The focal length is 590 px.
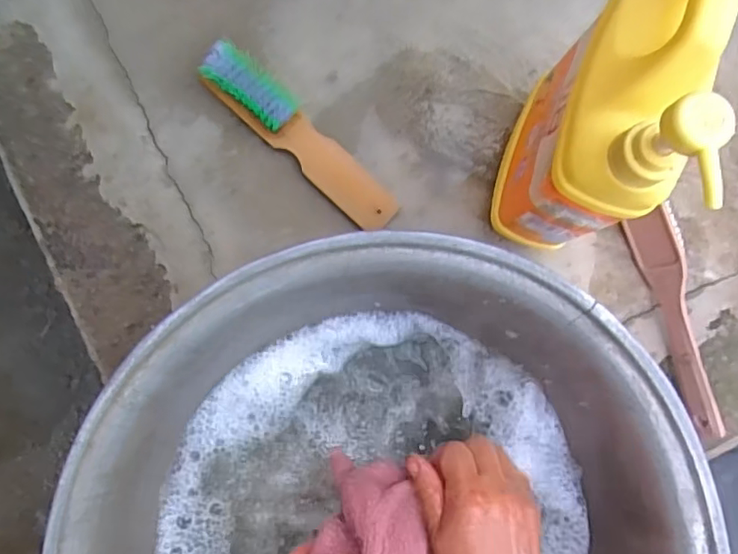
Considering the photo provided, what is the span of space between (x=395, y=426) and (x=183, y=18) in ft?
1.340

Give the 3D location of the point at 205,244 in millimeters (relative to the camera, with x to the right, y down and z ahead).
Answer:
(-144, -29, 507)

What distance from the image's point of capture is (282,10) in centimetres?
53.9

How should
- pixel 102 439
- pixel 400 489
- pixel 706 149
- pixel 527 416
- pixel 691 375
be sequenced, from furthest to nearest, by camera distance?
1. pixel 691 375
2. pixel 527 416
3. pixel 400 489
4. pixel 102 439
5. pixel 706 149

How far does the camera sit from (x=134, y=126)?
50.8 centimetres

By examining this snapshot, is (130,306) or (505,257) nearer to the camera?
(505,257)

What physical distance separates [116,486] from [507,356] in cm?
29.1

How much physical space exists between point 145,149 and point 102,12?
0.454 ft

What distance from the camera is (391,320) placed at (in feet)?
1.499

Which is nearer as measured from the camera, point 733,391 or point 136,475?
point 136,475

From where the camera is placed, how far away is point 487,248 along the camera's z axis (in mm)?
381

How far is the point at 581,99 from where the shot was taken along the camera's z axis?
13.96 inches

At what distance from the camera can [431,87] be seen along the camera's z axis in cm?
53.1

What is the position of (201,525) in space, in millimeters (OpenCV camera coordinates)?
(-128, 189, 441)

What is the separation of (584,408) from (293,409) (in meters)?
0.214

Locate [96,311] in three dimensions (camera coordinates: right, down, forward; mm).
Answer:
(-234, 29, 491)

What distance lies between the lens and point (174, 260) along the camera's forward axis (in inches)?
19.66

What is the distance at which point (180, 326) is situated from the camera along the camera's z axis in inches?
14.20

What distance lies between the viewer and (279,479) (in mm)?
454

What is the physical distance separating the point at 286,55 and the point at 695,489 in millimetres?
457

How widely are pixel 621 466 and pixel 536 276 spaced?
147 millimetres

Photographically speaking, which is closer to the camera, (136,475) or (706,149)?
(706,149)

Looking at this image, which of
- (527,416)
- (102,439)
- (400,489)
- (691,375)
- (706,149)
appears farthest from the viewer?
(691,375)
